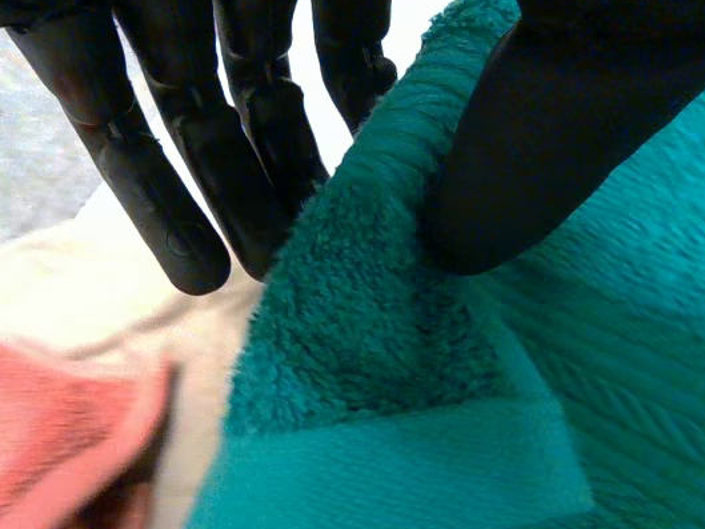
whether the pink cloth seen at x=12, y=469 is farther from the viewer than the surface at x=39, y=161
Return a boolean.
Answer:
false
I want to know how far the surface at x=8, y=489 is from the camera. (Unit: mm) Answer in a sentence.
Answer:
Along the camera's viewing axis, the surface at x=8, y=489 is 138 millimeters out.
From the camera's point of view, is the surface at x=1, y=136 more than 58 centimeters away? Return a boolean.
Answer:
false
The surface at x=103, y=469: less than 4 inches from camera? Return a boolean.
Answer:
false
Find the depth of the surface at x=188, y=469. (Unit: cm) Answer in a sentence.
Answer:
The surface at x=188, y=469 appears at a camera distance of 16.6 centimeters.
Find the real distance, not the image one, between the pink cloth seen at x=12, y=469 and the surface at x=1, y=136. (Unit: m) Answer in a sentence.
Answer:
The surface at x=1, y=136 lies at a distance from the pink cloth seen at x=12, y=469 of about 0.377 meters.
